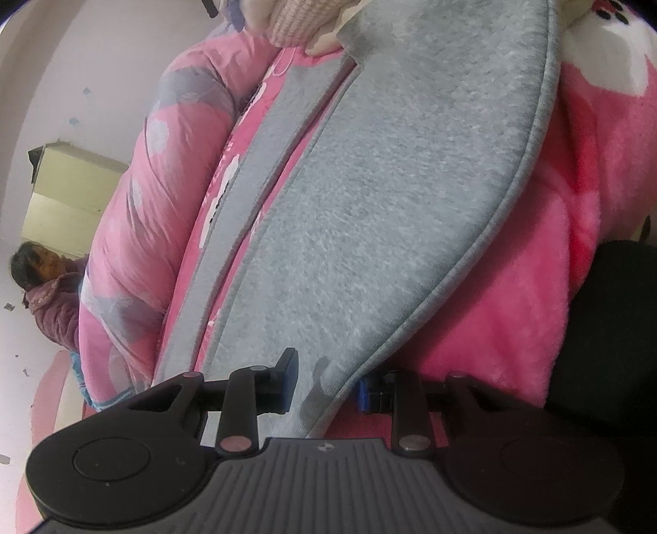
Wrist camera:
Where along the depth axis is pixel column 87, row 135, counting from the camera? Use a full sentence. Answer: The distance between the camera and pixel column 87, row 135 comes out to 1660 millimetres.
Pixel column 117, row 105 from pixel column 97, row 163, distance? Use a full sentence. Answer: Pixel column 117, row 105 and pixel column 97, row 163 are 547 millimetres apart.
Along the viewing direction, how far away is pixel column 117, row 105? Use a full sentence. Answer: The range from the camera to pixel column 117, row 105 is 1677 millimetres.
